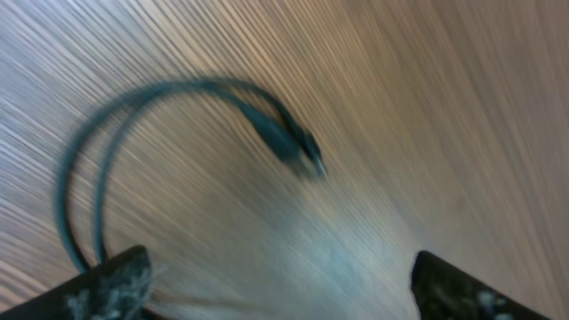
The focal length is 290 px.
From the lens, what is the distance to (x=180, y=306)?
171 millimetres

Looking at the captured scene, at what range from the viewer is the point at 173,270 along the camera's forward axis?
0.534 feet

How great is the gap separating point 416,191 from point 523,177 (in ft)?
0.377

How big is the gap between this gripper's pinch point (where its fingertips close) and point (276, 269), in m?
0.098

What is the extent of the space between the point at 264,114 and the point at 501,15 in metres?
0.172

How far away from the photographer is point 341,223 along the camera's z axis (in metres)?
0.193

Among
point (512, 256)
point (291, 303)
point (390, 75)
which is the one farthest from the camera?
point (512, 256)

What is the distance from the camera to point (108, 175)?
138 millimetres

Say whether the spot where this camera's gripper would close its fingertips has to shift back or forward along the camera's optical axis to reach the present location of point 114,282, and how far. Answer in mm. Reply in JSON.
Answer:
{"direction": "back", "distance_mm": 20}

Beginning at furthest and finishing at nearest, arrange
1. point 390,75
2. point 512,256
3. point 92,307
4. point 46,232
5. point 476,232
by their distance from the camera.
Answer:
point 512,256 → point 476,232 → point 390,75 → point 46,232 → point 92,307

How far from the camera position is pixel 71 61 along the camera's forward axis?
12.1 centimetres

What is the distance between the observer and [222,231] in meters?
0.166

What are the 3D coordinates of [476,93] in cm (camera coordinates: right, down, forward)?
(13.4, -4.7, 20.0)

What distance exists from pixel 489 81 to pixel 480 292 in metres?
0.187

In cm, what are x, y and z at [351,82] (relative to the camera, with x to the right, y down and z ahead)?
(3.8, -4.5, 16.6)

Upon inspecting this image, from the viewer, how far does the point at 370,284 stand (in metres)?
0.219

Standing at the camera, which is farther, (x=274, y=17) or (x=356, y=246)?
(x=356, y=246)

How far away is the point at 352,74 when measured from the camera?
0.164m

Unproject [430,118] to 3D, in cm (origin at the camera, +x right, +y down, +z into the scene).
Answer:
(9.8, -2.8, 19.2)

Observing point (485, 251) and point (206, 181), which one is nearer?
point (206, 181)

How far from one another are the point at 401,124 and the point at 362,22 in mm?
68

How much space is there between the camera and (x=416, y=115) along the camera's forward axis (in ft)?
0.616

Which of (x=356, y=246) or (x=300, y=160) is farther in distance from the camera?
(x=356, y=246)

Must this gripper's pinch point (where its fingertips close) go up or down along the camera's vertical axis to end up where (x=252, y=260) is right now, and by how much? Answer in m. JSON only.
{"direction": "down", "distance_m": 0.027}

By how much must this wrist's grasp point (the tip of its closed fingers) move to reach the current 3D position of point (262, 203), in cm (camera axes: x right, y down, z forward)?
(-1.2, -0.9, 7.4)

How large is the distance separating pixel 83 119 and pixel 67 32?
0.118 ft
